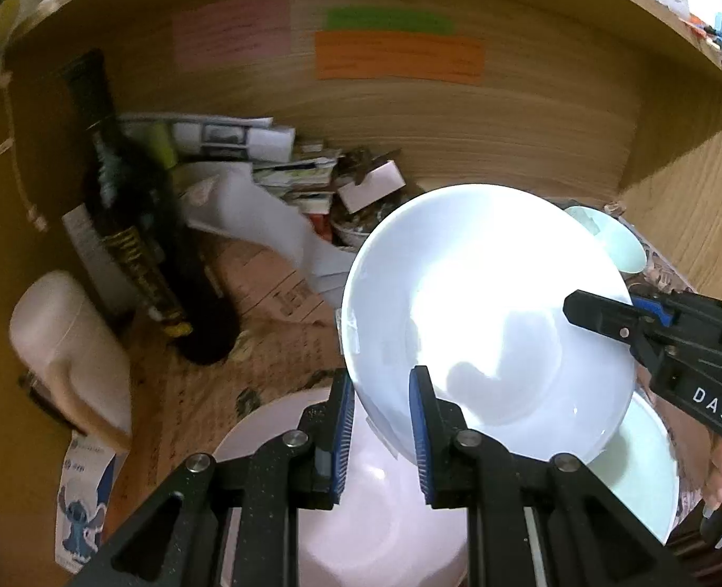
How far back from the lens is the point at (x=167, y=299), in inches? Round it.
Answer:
Approximately 9 in.
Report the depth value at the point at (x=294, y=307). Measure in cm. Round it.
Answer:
Approximately 30 cm.
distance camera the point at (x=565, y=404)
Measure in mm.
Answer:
Approximately 133 mm.
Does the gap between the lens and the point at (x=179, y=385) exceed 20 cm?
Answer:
Yes.
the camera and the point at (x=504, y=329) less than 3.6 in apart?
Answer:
No.
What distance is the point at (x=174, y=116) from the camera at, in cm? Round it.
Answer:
Approximately 22 cm.
